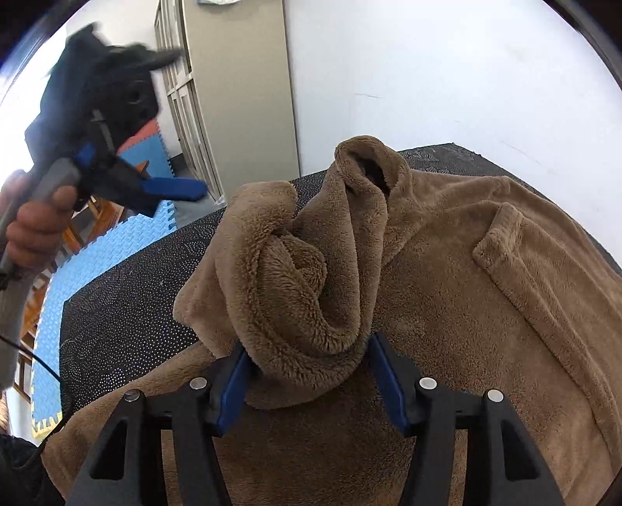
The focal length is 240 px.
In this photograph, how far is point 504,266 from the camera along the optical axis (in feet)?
0.450

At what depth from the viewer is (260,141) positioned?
83.4cm

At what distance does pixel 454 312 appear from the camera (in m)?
0.134

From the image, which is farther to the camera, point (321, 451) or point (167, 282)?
point (167, 282)

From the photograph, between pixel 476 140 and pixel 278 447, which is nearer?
pixel 278 447

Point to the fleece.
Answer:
[295,280]

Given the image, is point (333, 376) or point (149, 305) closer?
point (333, 376)

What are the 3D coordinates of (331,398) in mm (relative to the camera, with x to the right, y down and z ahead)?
(9, 67, 108)

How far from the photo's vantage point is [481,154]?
38.7 centimetres

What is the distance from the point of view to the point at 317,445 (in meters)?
0.092

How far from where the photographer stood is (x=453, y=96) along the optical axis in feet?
1.174

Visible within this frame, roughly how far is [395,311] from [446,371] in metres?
0.049

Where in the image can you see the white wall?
[427,69]

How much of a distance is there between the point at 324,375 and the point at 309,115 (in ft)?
2.978

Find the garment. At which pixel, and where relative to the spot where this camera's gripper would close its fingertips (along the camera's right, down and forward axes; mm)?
(467,311), offset (101, -7, 4)

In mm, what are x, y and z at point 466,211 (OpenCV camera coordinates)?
(141, -50, 184)

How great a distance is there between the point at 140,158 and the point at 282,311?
8.008 ft

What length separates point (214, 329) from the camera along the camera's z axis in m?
0.107

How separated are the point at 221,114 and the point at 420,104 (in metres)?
0.645

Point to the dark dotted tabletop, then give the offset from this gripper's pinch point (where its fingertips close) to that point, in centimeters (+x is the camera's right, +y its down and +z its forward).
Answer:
(128,311), offset (-15.1, 0.0, 2.0)

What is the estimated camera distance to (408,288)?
0.148 m
